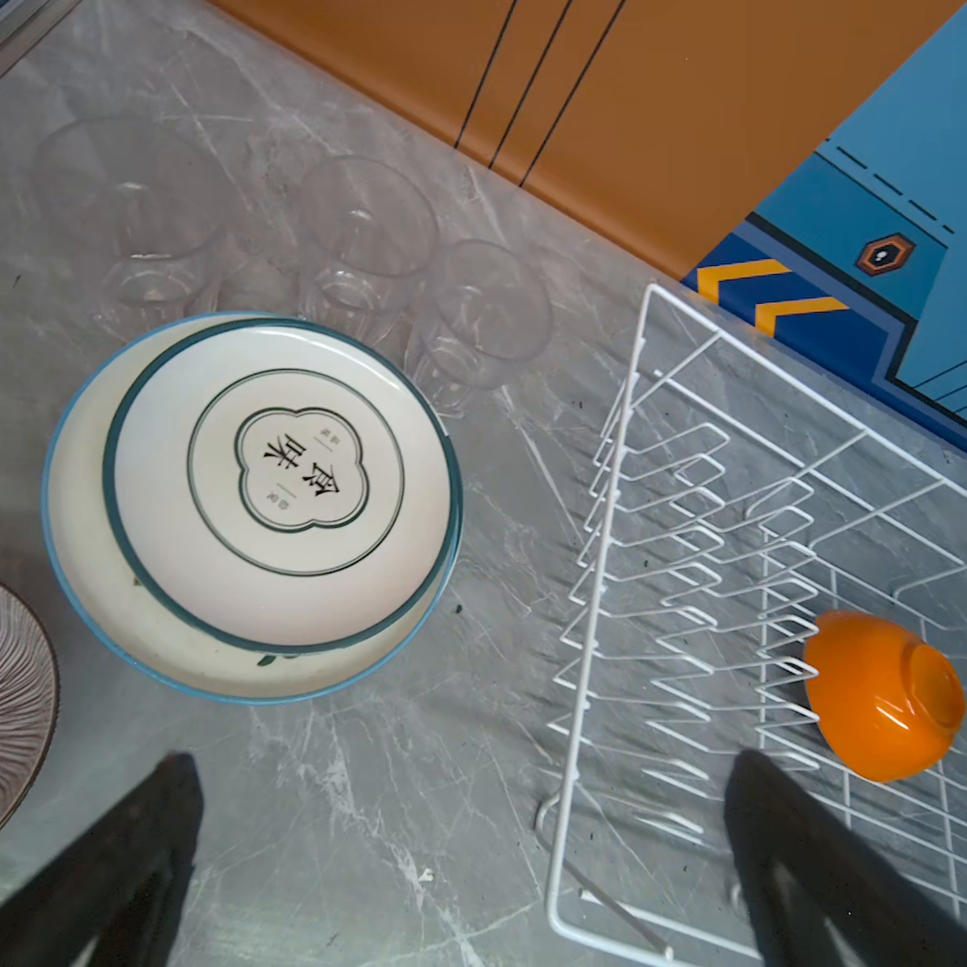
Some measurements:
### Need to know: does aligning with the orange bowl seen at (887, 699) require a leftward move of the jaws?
No

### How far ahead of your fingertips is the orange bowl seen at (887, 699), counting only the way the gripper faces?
0.205 metres or so.

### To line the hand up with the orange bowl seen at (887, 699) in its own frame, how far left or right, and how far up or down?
Go 0.296 metres to the right and 0.212 metres down.

